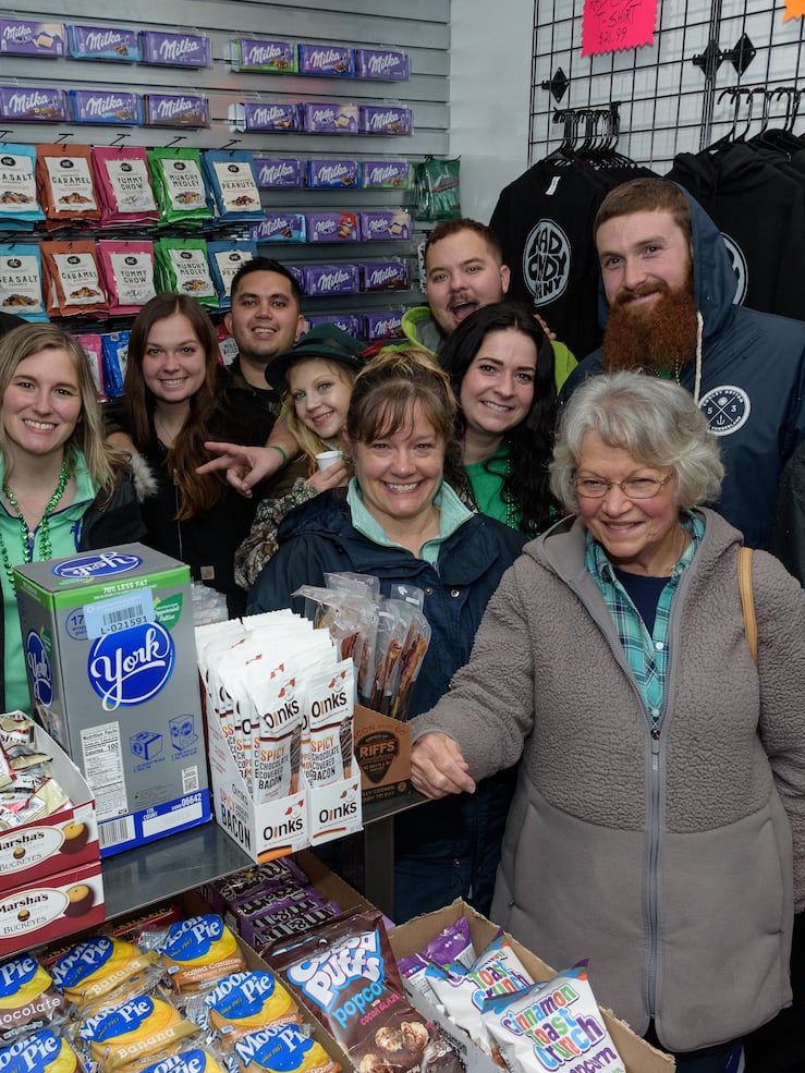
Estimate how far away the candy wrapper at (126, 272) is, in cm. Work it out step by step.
Edges: (123, 239), (123, 314)
Actual span ≈ 32.5 cm
Span in pixels = 314 − 239 = 75 px
Focal length ≈ 1020 px
Distance = focal length × actual span ÷ span in pixels = 1020 × 32.5 ÷ 75 = 442.0 cm
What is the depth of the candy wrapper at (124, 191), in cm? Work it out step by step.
Edges: (124, 146), (124, 225)
Actual span ≈ 34.4 cm
Span in pixels = 225 − 146 = 79 px
Distance = focal length × actual span ÷ span in pixels = 1020 × 34.4 ÷ 79 = 444.2 cm
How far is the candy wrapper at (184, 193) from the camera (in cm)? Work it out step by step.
Edges: (175, 147), (188, 228)
Actual span ≈ 37.2 cm
Span in pixels = √((188 − 175)² + (228 − 147)²) = 82 px
Distance = focal length × actual span ÷ span in pixels = 1020 × 37.2 ÷ 82 = 462.7 cm
